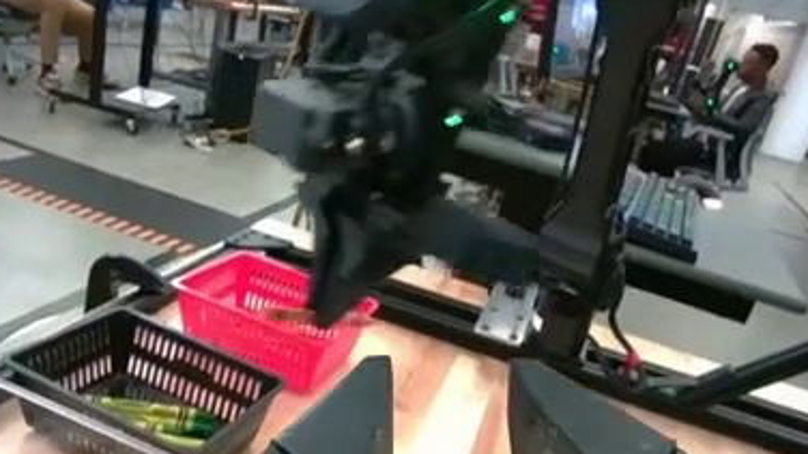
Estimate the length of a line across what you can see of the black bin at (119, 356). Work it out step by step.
True span ≈ 16.1 cm
Edges: (52, 337), (257, 432)
Span in pixels = sqrt((257 - 52)^2 + (432 - 337)^2) = 226 px
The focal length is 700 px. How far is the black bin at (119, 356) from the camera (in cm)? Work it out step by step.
Depth = focal length * true span / span in pixels = 700 * 16.1 / 226 = 49.9 cm
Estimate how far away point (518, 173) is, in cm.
100.5
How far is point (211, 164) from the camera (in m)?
3.95
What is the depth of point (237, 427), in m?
0.45
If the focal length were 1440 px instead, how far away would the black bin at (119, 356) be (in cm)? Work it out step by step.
Depth = focal length * true span / span in pixels = 1440 * 16.1 / 226 = 102.6 cm
